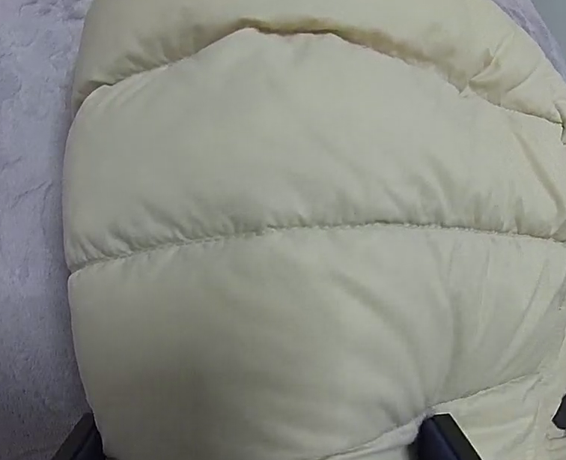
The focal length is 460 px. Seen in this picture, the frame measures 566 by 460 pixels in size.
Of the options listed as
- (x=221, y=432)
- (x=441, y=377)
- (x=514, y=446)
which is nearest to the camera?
(x=221, y=432)

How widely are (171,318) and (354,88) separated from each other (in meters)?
0.06

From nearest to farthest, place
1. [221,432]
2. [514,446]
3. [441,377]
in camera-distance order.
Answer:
[221,432] < [441,377] < [514,446]

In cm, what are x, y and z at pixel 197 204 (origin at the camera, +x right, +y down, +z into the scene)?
(-1.6, -0.5, 8.7)

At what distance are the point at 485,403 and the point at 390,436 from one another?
4.3 cm

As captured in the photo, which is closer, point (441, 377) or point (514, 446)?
point (441, 377)

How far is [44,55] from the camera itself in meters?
0.16

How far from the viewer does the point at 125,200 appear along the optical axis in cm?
9.1

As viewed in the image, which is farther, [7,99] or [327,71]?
[7,99]

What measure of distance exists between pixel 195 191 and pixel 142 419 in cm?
4.8

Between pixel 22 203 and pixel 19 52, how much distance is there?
0.213ft

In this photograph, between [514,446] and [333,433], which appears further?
[514,446]

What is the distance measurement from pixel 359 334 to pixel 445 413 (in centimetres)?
4.4

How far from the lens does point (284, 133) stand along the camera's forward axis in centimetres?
8.8

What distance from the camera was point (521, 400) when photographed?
0.13m

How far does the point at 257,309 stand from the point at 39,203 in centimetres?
10.8

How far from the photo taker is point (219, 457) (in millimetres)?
83

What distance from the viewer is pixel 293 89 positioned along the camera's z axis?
0.297ft

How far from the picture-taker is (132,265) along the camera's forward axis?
9.0cm

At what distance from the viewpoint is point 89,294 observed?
0.304 feet

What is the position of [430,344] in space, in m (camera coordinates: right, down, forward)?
(0.034, 0.025, 0.099)

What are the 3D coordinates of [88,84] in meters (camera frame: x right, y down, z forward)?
(-0.049, -0.039, 0.107)

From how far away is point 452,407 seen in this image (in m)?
0.11
